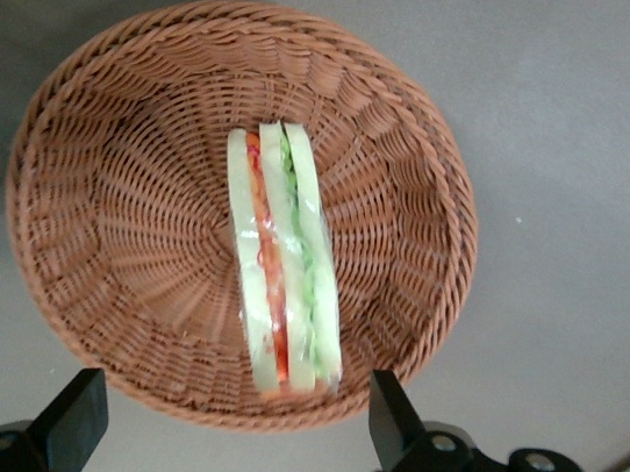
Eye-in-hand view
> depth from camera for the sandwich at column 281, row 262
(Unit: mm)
237 mm
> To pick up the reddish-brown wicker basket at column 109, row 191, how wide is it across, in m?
0.284 m
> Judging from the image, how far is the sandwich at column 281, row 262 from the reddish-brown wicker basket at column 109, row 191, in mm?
150 mm
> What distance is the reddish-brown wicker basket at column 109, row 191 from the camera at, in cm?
31.6 cm
